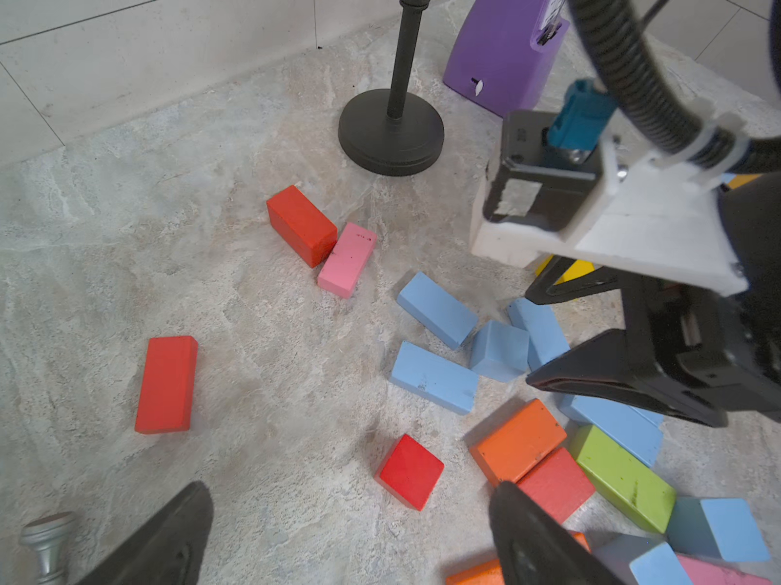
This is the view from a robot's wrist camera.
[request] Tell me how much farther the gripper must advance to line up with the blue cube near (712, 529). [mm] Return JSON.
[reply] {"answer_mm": 50}
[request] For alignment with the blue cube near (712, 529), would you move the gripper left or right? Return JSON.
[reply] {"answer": "right"}
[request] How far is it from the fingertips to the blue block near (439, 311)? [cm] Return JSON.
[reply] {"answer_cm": 17.1}
